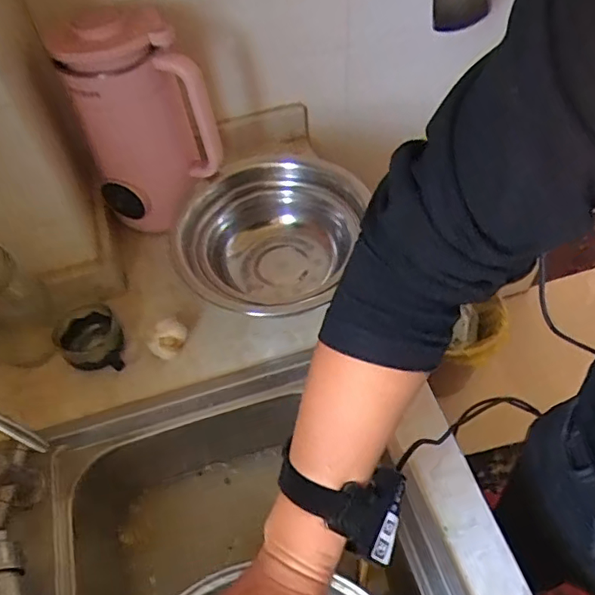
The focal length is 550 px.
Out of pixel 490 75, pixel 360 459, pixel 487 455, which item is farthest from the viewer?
pixel 487 455

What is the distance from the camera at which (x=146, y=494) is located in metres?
0.71

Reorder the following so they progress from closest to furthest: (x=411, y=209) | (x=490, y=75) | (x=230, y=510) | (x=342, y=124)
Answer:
(x=490, y=75) < (x=411, y=209) < (x=230, y=510) < (x=342, y=124)

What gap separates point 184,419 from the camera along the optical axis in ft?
2.15

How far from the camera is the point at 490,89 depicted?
283mm

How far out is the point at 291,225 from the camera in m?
0.78

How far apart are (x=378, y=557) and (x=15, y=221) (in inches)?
21.12

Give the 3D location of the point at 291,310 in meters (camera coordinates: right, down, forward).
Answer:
(-0.007, 0.015, 0.629)

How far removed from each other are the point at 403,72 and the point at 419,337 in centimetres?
64.2

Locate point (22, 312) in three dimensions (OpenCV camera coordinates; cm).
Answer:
(-33.2, 1.9, 65.8)

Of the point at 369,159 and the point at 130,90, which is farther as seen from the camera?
the point at 369,159

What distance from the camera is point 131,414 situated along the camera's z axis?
64.8 centimetres

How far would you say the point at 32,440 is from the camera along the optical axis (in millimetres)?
349

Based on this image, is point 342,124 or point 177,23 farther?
point 342,124

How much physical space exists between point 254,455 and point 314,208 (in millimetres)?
358

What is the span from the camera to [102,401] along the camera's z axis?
655 mm

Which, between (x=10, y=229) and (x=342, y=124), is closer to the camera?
(x=10, y=229)

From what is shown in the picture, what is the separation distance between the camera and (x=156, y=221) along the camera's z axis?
0.79m

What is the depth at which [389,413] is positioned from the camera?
37.9cm

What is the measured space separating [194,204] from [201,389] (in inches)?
9.84

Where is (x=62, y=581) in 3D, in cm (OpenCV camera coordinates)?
(-24.0, 29.0, 55.7)

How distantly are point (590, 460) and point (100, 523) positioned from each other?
562 millimetres

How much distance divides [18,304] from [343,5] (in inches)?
24.02
